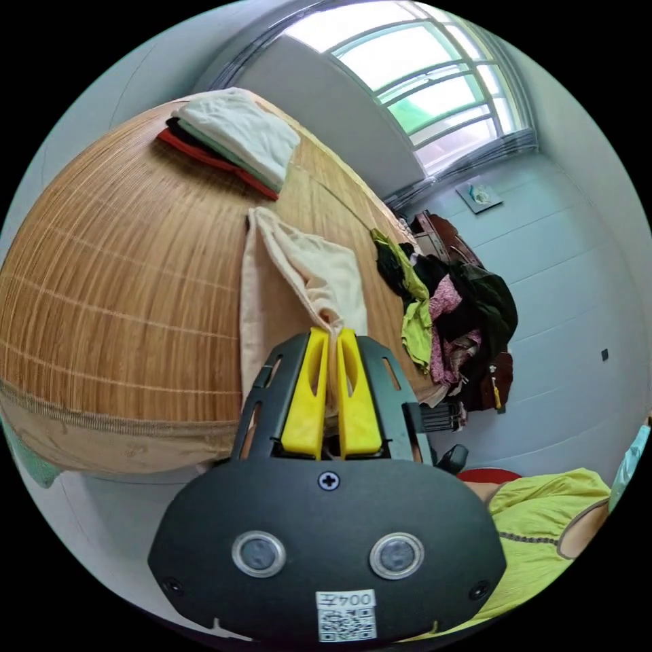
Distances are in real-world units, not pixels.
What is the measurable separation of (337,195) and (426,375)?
2.814ft

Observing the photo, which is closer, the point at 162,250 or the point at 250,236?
the point at 162,250

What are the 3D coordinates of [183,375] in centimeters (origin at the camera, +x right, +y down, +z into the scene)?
(-15.1, 4.6, 16.5)

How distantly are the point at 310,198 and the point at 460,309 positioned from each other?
84.1 centimetres

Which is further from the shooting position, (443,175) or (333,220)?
(443,175)

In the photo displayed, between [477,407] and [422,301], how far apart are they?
4.207ft

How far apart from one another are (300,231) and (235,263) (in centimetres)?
21.3

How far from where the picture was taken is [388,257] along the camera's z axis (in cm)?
76.0

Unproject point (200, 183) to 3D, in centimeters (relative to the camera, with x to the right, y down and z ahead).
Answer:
(-23.0, -26.9, 23.8)

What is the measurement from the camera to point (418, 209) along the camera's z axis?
2.181 m

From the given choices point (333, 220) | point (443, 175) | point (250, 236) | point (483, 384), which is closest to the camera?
point (250, 236)

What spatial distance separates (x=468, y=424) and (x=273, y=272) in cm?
214.9

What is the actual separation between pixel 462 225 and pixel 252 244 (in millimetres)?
2582

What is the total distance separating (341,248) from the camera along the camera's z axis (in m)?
0.461

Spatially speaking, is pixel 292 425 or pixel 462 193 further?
pixel 462 193

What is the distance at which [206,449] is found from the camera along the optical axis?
16.6cm

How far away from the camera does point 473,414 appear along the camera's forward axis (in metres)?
1.452

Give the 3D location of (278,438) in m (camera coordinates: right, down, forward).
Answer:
(-0.018, 0.039, 0.062)

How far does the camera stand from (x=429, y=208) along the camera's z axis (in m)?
2.076

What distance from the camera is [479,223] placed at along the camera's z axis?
5.316 ft

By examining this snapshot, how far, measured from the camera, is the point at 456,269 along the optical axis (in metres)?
0.877

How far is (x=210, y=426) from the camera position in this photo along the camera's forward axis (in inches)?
6.54

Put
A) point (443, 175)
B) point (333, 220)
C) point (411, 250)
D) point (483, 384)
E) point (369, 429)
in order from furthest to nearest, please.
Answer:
point (443, 175)
point (483, 384)
point (411, 250)
point (333, 220)
point (369, 429)
